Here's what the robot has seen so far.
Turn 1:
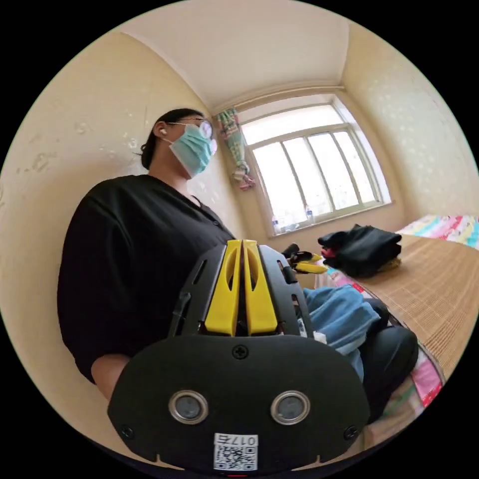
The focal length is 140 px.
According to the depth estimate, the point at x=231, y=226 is 4.8 feet from the camera.
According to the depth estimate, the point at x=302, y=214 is 6.1 feet from the camera.
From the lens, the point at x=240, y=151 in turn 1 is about 5.8 feet away.
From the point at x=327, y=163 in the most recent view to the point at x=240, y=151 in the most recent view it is 4.5 feet.
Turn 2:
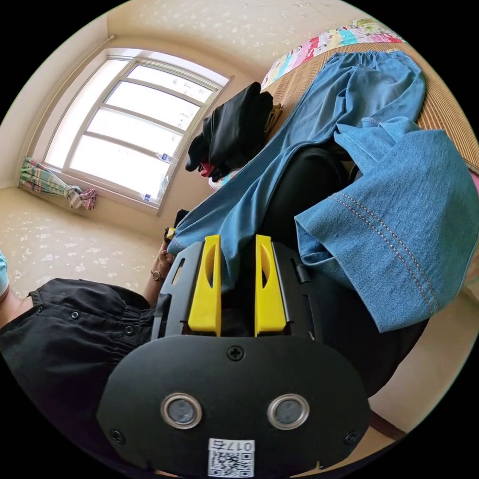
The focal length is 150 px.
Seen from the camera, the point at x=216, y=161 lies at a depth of 2.0 feet.
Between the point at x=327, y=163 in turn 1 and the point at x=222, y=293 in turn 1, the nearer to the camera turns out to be the point at x=222, y=293 in turn 1.
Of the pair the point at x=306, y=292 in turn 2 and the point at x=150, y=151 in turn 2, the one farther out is the point at x=150, y=151 in turn 2.
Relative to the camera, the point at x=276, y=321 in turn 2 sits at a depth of 0.2 feet.
